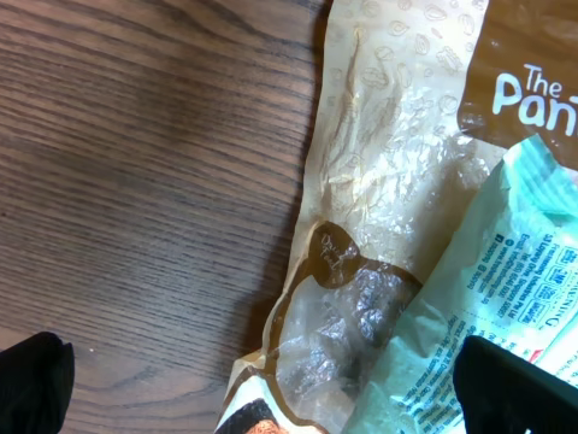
**Question:** how far away is the mint packet @ (x=538, y=251) from the camera in this shot
A rough figure will do.
**Answer:** 9 centimeters

**Question:** What's the tool-frame vertical offset between the gripper's line and the mint packet @ (x=538, y=251)? A rough figure will do.
**Answer:** up 3 centimeters

**Question:** What's the left-right separation from the fingertips to the mint packet @ (x=538, y=251)? A rough figure will do.
**Answer:** right 7 centimeters

